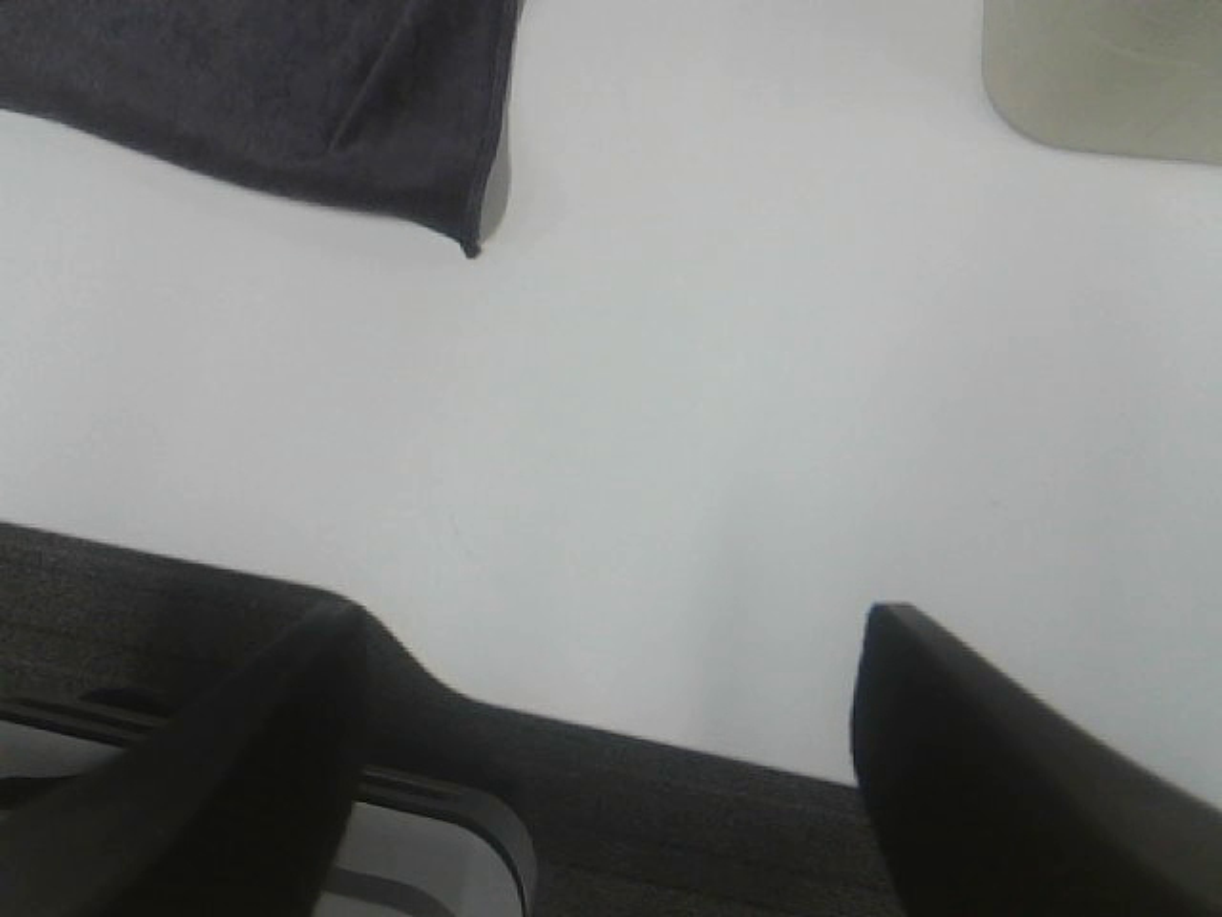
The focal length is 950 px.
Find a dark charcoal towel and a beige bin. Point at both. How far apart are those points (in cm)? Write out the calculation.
Dark charcoal towel: pixel (350, 104), depth ≈ 34.7 cm
Beige bin: pixel (1089, 75), depth ≈ 29.3 cm
Difference in the image plane ≈ 24.0 cm
Depth difference = 34.7 − 29.3 = 5.4 cm
Total distance = √(difference in the image plane² + depth difference²) = √(24.0² + 5.4²) = 24.6 cm
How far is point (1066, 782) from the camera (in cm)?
7.9
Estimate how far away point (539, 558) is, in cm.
31.7
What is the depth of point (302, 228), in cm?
34.1
